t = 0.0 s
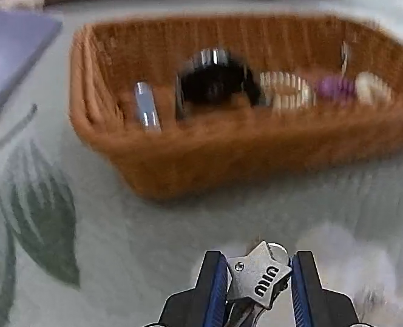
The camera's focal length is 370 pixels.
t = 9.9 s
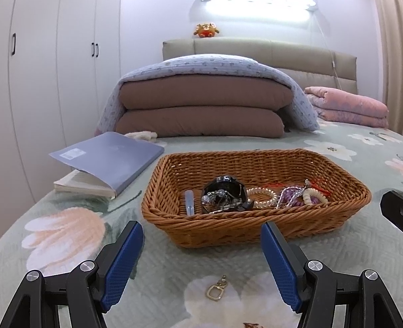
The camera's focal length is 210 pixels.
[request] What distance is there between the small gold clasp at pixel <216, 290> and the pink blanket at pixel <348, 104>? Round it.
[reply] Close to 142 centimeters.
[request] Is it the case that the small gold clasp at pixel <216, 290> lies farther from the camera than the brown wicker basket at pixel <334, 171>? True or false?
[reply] False.
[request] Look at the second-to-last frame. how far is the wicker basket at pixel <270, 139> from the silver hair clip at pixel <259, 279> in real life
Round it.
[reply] Roughly 8 centimeters.
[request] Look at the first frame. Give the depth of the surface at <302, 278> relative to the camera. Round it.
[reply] The camera is 10 centimeters from the surface at <302, 278>.
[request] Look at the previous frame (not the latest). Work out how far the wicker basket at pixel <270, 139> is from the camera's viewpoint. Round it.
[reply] Roughly 18 centimeters.
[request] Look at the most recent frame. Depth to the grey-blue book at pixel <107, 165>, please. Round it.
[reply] Its depth is about 39 centimeters.
